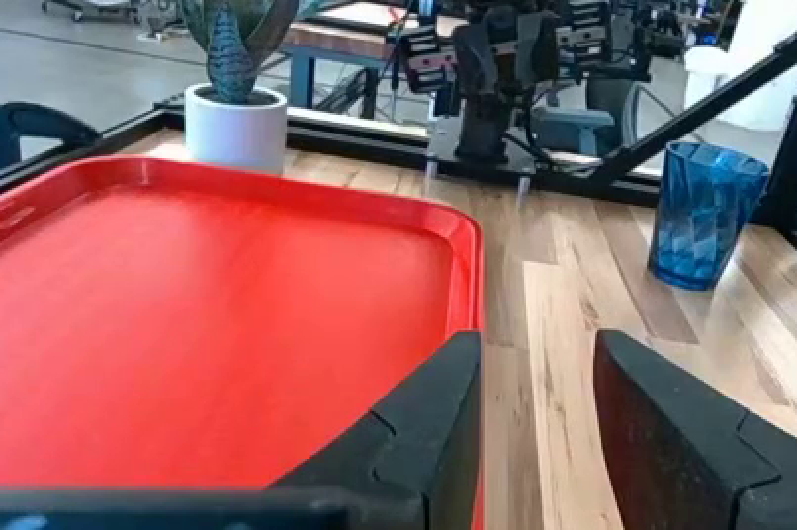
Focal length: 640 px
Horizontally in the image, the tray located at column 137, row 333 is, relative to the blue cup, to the left.
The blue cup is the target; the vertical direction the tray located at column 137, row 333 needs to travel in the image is up.
